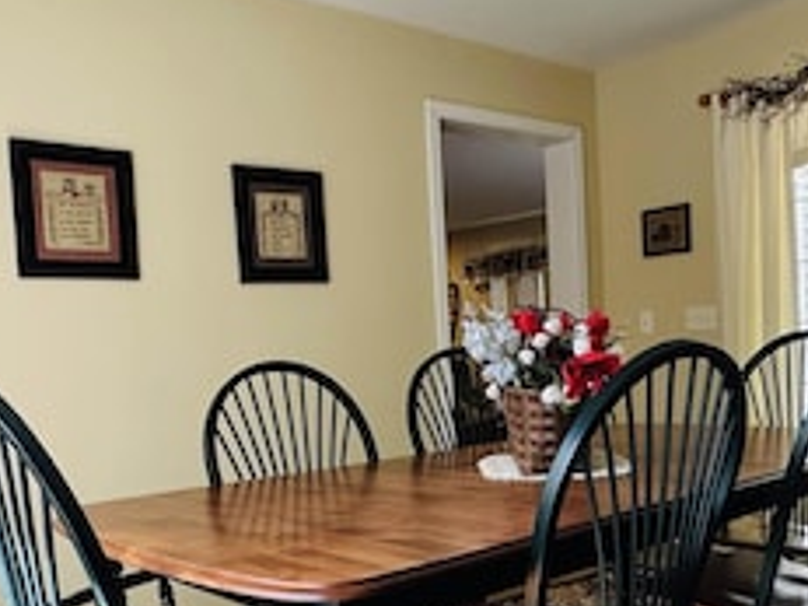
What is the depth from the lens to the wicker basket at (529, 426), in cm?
203.7
